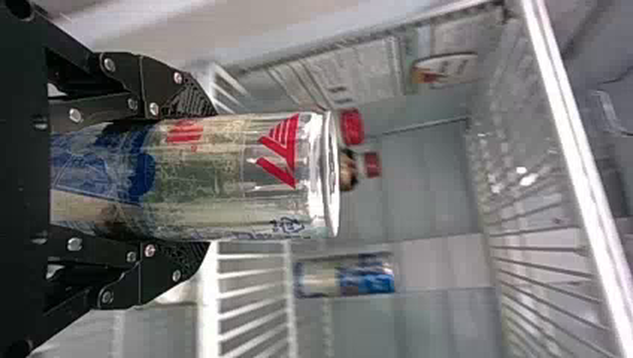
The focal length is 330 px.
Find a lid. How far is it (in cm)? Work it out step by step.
Location: (353, 130)
Opposite edges: (350, 109), (353, 144)
Apparent size = sqrt((353 - 350)^2 + (144 - 109)^2) = 35 px
Real size: about 3.5 cm
Depth = focal length * real size / apparent size = 330 * 3.5 / 35 = 33.0 cm
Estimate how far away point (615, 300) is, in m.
0.188
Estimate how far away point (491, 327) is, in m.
0.501
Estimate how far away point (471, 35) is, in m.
0.327
